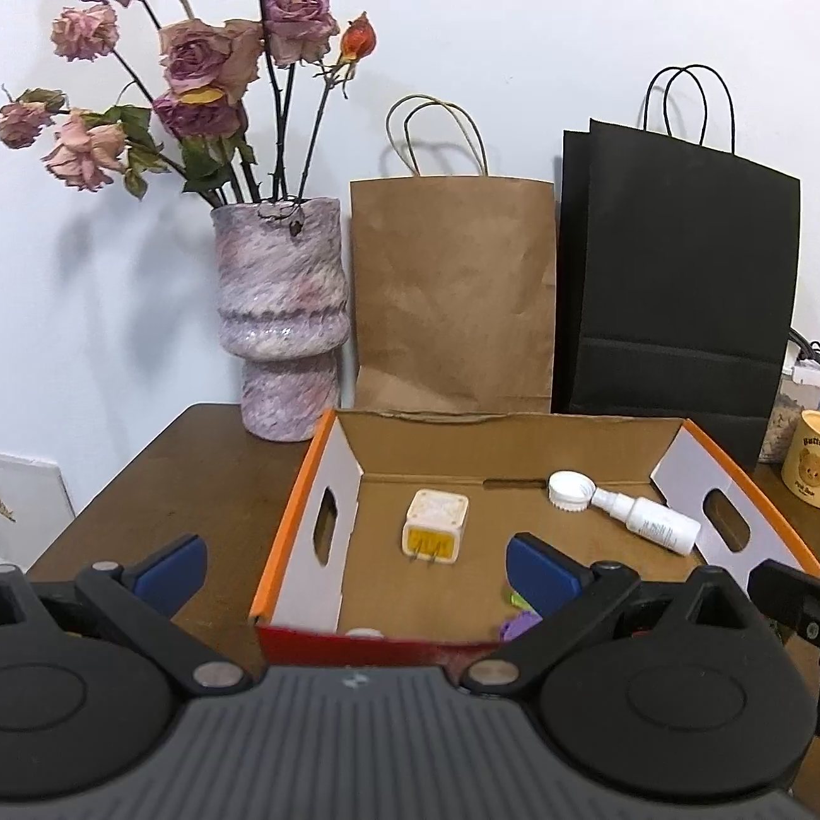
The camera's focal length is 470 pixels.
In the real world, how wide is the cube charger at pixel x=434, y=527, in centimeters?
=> About 4.1 centimeters
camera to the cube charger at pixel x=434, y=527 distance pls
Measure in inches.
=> About 12.4 inches
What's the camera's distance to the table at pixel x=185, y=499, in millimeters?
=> About 406 millimeters
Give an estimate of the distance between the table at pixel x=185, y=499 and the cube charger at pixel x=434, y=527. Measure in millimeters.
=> About 228 millimeters
